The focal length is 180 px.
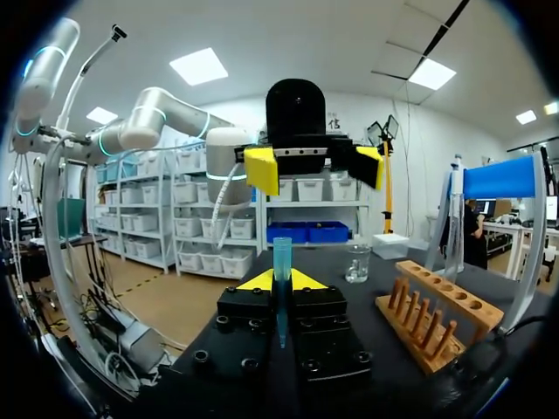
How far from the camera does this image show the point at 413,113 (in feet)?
7.44

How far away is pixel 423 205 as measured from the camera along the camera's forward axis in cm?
224.6

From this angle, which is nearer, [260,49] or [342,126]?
[260,49]

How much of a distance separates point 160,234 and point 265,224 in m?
1.50

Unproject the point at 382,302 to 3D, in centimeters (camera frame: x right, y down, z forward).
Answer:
(18.2, 18.1, 26.8)

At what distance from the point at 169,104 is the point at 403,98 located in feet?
10.66

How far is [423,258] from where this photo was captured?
1.559ft

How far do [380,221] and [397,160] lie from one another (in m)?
0.94

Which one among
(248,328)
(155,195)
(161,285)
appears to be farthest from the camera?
(155,195)

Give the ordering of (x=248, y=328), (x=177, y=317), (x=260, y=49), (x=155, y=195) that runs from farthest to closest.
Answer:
(x=155, y=195) > (x=260, y=49) > (x=177, y=317) > (x=248, y=328)

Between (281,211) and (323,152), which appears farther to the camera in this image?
(281,211)

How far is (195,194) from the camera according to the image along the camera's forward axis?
2047 mm

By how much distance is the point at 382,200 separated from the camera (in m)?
2.30

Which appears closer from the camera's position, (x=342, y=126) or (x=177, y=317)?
(x=177, y=317)

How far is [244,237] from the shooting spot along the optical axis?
203.1 cm

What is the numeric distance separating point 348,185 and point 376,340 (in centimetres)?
177.5

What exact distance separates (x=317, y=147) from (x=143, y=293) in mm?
2221

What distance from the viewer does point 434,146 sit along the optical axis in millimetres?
2228

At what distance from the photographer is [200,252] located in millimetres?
2100

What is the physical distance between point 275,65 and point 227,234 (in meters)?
2.19

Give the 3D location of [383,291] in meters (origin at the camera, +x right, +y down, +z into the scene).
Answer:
(0.220, 0.195, 0.330)

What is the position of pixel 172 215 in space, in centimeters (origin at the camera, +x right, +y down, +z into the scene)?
(-140.0, 14.3, 203.3)

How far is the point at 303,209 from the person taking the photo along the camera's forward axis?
2.44 meters
